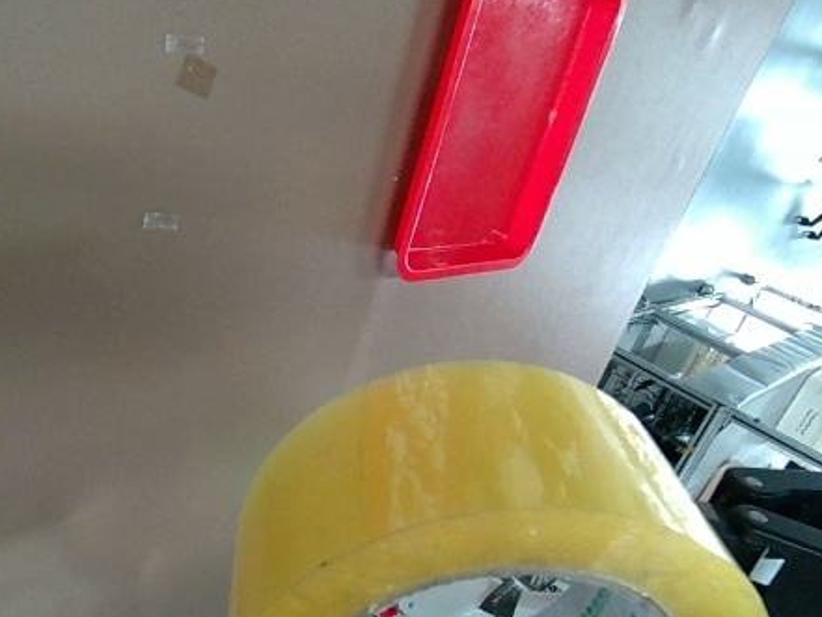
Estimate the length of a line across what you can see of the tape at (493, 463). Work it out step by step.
True size: about 9.3 cm
Opposite edges: (233, 587), (752, 587)
Size in the image = 752 - 233 = 519 px
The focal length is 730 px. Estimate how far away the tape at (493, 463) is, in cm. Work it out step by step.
Distance = focal length * true size / size in the image = 730 * 9.3 / 519 = 13.1 cm
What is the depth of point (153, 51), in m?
0.51
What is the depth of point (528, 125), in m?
0.85
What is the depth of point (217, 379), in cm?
73.1
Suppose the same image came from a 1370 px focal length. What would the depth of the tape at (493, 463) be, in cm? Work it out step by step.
Distance = focal length * true size / size in the image = 1370 * 9.3 / 519 = 24.5 cm
